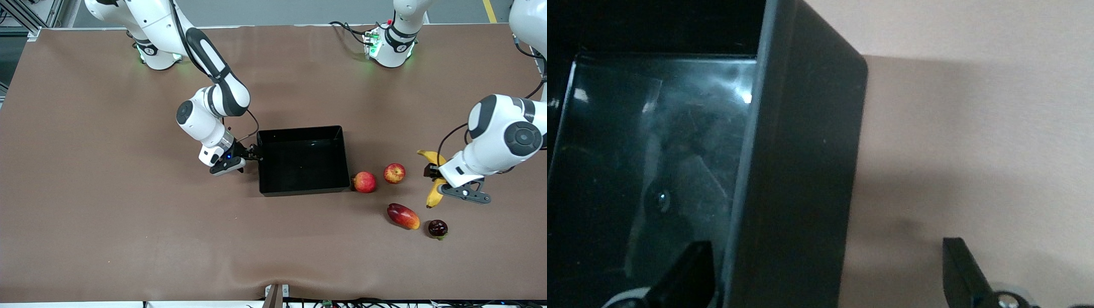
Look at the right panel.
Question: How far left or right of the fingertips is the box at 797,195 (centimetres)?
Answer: 1.2 centimetres to the left, more or less.

